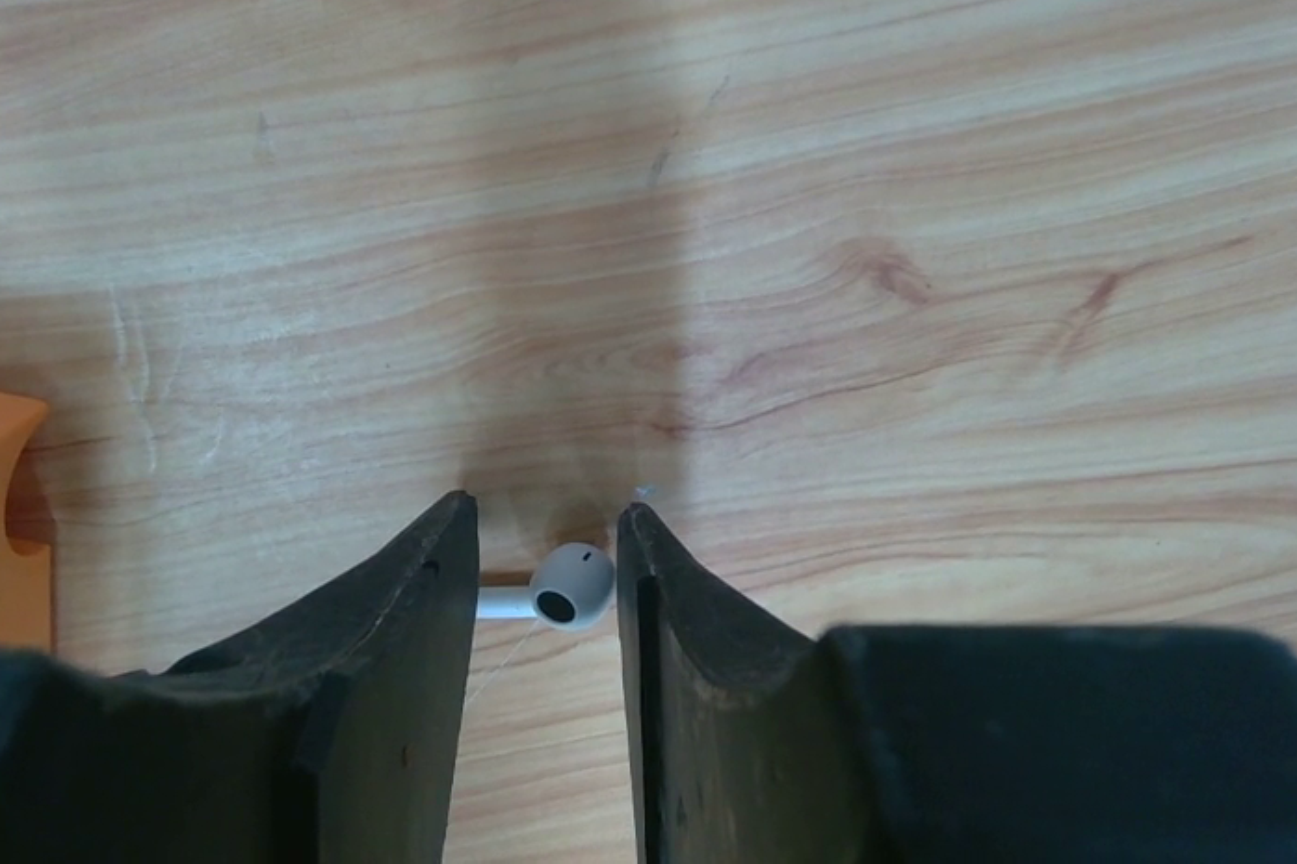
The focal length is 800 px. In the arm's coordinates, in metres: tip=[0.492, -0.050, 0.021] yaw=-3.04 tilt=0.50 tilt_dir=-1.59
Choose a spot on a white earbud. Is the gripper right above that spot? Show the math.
White earbud: at (571, 586)
Going straight down, the gripper lands at: (545, 502)
Error right in the image ≈ 0.004 m
Error up in the image ≈ -0.011 m
Image right, in the arm's axes = (cos(yaw), sin(yaw)) = (cos(-3.04), sin(-3.04)) = (-0.995, -0.101)
Image up, in the arm's axes = (-sin(yaw), cos(yaw)) = (0.101, -0.995)
Move = error right · image right + error up · image up = 0.004 · (-0.995, -0.101) + (-0.011) · (0.101, -0.995) = (-0.005, 0.011) m
New position = tip + move = (0.492, -0.050) + (-0.005, 0.011) = (0.487, -0.039) m
Length of the move = √((-0.005)² + 0.011²) = 0.012 m
Lined up (within 0.02 m)? 0.012 < 0.02, so yes
